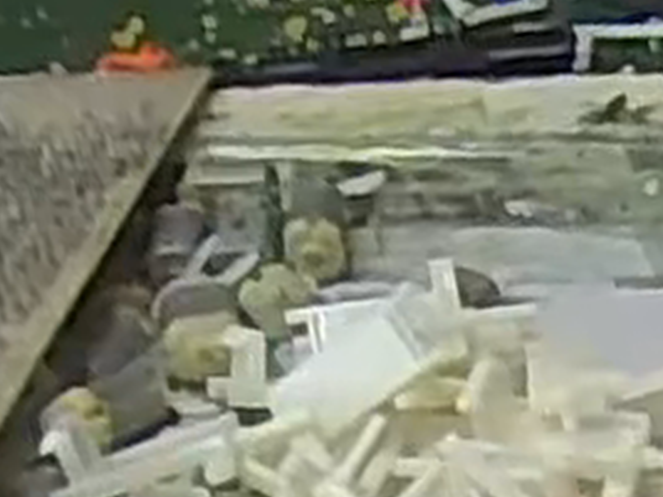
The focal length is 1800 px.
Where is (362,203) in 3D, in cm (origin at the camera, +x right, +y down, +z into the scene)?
(0.9, -1.3, 52.0)

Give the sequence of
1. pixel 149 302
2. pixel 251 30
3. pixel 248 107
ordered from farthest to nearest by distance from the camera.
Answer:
pixel 251 30
pixel 248 107
pixel 149 302

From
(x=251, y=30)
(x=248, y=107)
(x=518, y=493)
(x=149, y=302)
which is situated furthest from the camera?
(x=251, y=30)

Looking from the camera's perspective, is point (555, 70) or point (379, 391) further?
point (555, 70)

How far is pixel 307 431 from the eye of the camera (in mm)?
401

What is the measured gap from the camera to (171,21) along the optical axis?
0.642 meters

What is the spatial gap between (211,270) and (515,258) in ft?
0.273

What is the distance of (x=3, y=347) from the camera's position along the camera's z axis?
429mm

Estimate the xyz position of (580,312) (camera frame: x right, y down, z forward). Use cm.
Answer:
(6.5, 1.7, 46.5)

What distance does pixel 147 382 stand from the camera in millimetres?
442

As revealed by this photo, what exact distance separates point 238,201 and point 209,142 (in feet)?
0.106

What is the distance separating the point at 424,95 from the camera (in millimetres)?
549

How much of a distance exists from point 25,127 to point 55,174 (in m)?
0.038

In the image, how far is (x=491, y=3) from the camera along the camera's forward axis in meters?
0.611

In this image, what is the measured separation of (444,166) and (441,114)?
0.027 m

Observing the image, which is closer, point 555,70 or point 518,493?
point 518,493

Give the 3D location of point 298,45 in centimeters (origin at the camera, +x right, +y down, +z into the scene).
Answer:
(-1.1, -6.9, 61.0)

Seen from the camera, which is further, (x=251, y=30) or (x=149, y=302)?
(x=251, y=30)

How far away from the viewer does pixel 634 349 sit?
45.9 cm

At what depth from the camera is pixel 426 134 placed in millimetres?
525

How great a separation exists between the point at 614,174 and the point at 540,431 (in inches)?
5.17

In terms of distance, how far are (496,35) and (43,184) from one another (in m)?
0.167

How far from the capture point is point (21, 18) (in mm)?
658
